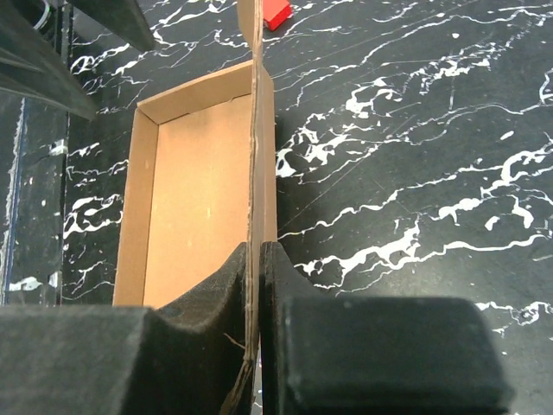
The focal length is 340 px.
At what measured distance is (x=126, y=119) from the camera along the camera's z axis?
37.4 centimetres

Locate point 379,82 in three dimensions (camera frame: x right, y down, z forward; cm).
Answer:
(8.9, -11.2, 29.5)

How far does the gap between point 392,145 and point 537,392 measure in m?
0.19

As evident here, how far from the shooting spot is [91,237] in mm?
337

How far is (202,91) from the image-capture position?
30.2 centimetres

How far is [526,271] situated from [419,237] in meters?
0.07

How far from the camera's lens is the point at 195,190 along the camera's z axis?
30.4 centimetres

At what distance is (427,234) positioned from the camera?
0.24 m

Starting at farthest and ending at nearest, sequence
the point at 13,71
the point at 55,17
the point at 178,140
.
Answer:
the point at 55,17
the point at 178,140
the point at 13,71

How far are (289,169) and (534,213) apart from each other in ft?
0.60

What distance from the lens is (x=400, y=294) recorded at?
23.9cm

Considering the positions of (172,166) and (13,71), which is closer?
(13,71)

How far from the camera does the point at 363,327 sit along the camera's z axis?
35 mm

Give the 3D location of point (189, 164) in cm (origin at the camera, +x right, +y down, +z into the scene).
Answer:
(-8.1, -4.2, 31.4)

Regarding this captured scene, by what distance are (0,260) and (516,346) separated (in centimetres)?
47.2

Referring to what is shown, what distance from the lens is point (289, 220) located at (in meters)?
0.28

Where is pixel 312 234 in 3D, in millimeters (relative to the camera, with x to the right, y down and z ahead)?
(28, 19, 271)

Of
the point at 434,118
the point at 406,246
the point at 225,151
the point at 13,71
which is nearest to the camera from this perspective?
the point at 13,71

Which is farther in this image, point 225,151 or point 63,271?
point 63,271

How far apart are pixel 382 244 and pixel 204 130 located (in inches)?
7.39

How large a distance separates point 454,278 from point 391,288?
0.04 metres

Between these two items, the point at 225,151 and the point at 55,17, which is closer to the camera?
the point at 225,151

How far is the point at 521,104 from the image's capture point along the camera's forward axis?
0.832ft
